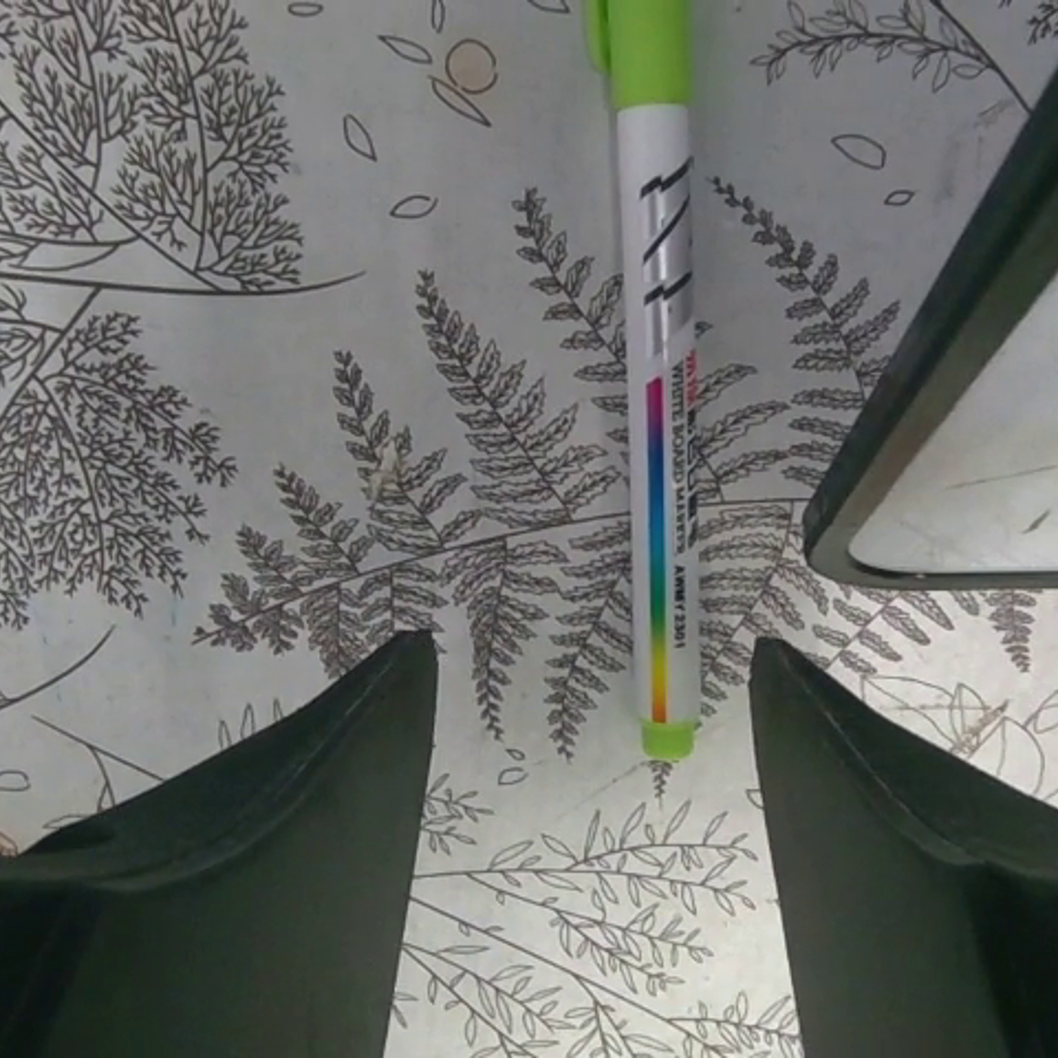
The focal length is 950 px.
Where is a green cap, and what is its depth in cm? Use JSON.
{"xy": [655, 67], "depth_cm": 13.0}
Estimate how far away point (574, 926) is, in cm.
17.4
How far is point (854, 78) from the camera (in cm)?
13.8
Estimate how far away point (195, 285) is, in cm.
14.2
